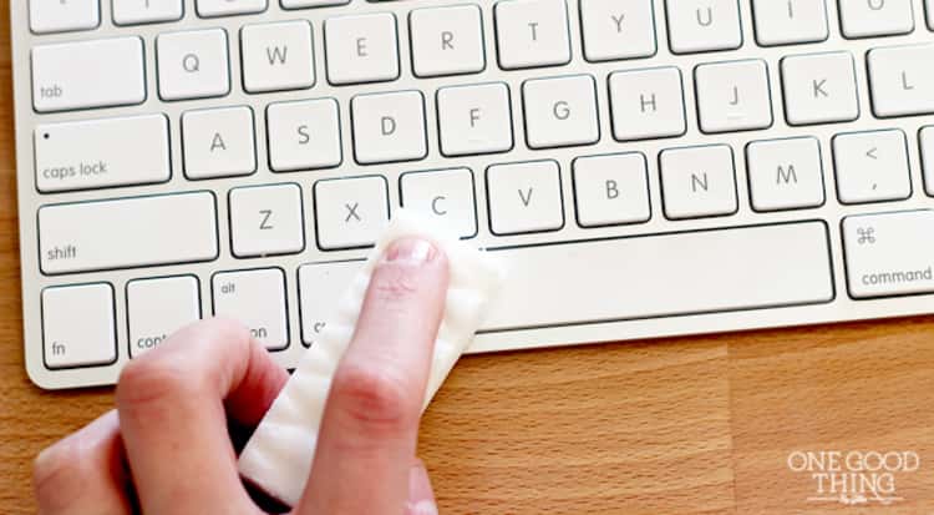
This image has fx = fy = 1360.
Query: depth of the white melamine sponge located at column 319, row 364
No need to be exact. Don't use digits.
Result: twenty-nine centimetres
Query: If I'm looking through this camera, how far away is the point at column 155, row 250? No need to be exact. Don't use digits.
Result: thirty centimetres
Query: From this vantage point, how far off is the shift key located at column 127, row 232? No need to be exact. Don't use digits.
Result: thirty centimetres
